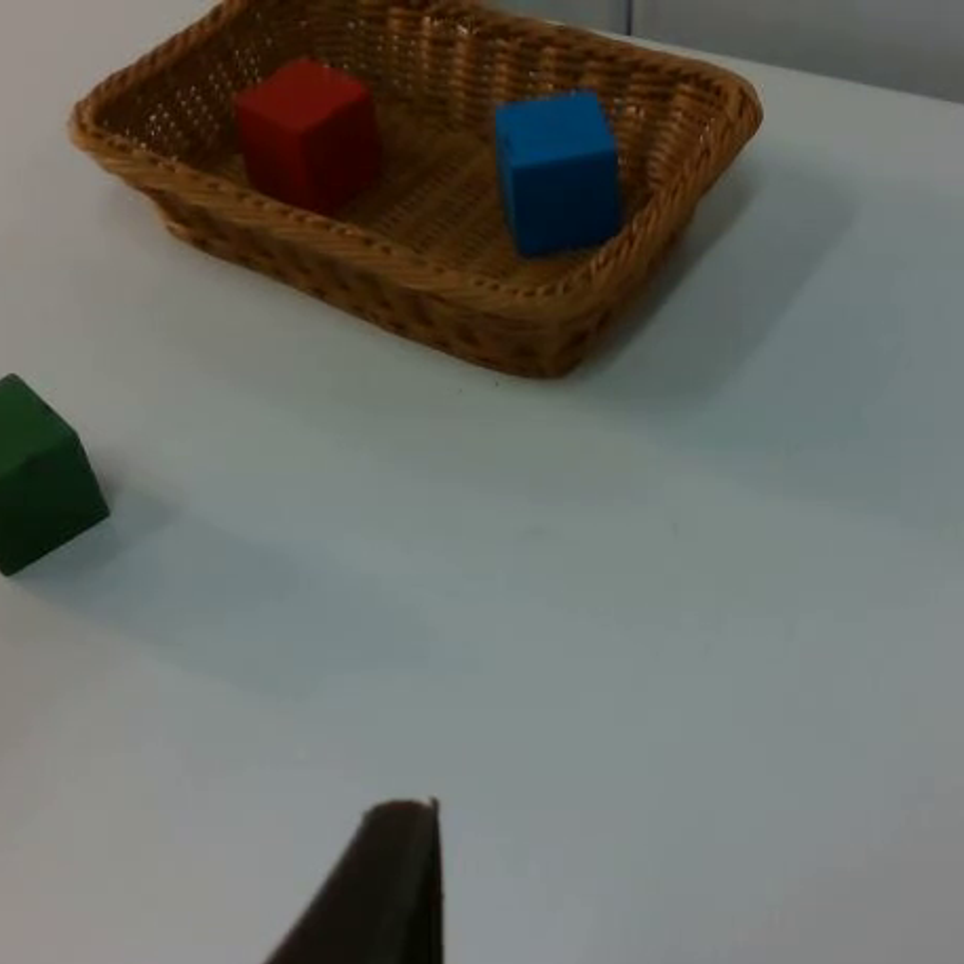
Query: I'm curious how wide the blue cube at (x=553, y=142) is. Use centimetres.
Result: 5.2 cm
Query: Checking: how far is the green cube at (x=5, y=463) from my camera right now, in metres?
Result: 0.489 m
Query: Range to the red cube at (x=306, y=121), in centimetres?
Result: 60.8 cm
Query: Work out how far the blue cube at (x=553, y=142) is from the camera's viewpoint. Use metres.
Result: 0.582 m
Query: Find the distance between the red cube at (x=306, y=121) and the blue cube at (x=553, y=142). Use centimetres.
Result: 11.9 cm
